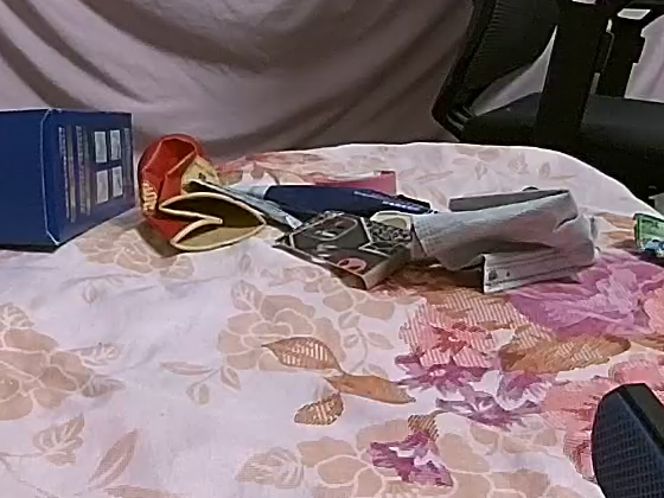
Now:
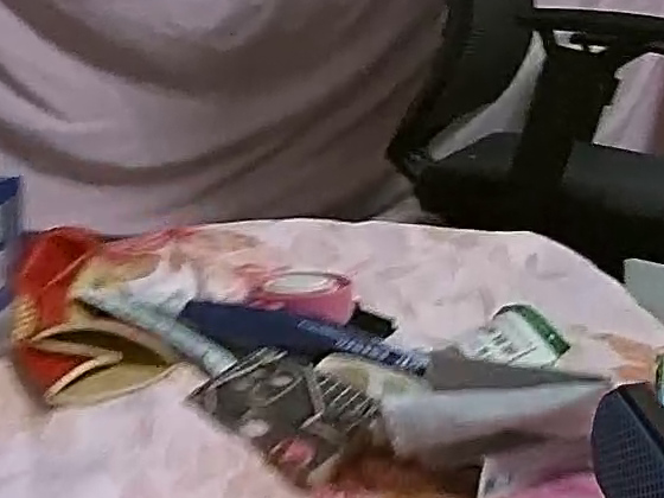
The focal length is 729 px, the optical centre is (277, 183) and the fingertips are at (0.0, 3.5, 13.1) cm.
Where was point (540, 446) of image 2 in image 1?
[530, 253]
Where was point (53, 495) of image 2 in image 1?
[183, 291]
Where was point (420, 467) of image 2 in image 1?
[444, 270]
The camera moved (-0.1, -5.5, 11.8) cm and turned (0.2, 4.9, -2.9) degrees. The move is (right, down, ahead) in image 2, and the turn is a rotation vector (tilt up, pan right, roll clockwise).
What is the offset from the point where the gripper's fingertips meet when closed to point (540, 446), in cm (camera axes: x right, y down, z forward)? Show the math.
Match in image 1: (530, 253)
Lens distortion: too large to triangulate
Depth ≈ 24.3 cm
Right of the camera ≈ 9.7 cm
Down from the camera ≈ 9.7 cm
From the fingertips = (right, down, depth) - fingertips = (9.7, 9.7, 24.3) - (0.0, 3.5, 13.1) = (9.7, 6.2, 11.2) cm
If I closed now, would that point be between the fingertips? no
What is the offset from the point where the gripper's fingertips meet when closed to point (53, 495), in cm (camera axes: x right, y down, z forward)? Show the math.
Match in image 1: (183, 291)
Lens distortion: too large to triangulate
Depth ≈ 22.7 cm
Right of the camera ≈ -7.7 cm
Down from the camera ≈ 10.8 cm
From the fingertips = (right, down, depth) - fingertips = (-7.7, 10.8, 22.7) - (0.0, 3.5, 13.1) = (-7.7, 7.3, 9.6) cm
If I closed now, would that point be between the fingertips? no
